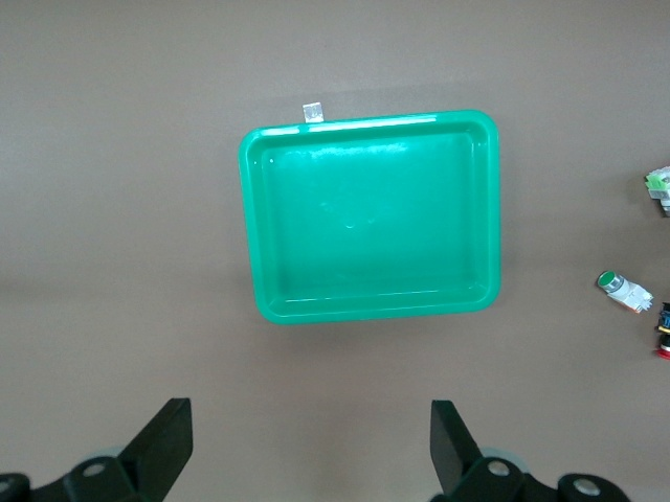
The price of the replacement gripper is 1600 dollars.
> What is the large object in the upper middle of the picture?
A green tray
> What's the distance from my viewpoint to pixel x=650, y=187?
about 0.540 meters
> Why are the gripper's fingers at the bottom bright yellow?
They aren't yellow; they're black.
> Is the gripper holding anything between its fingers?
No, it's empty.
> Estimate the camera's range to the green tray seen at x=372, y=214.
about 0.557 meters
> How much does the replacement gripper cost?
The replacement gripper costs 1600 dollars.
